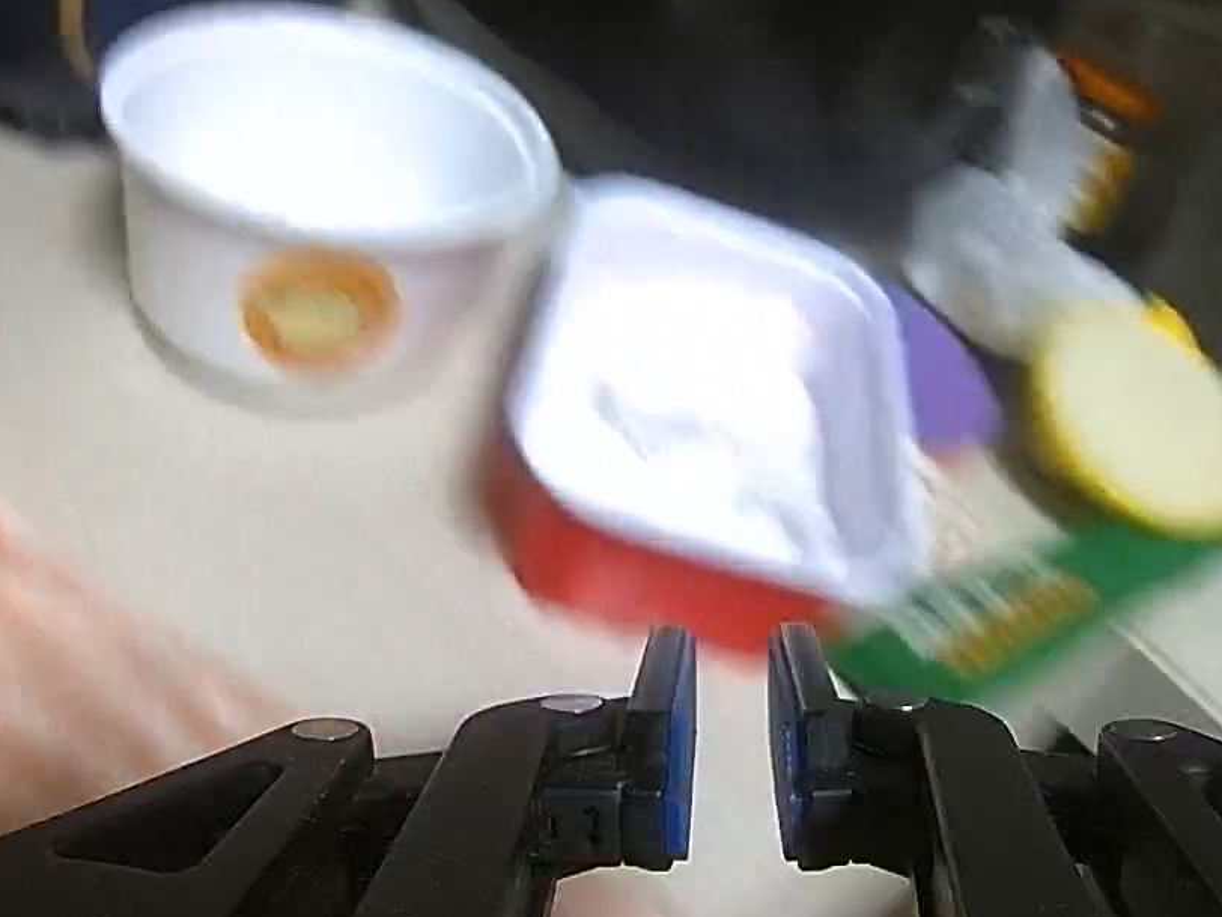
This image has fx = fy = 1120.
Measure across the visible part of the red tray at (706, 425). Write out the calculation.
True span ≈ 12.3 cm
Opposite edges: (514, 364), (919, 496)
Apparent span = √((919 − 514)² + (496 − 364)²) = 426 px
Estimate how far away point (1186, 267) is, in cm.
50.8
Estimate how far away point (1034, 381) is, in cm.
43.0
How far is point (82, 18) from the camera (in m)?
0.327
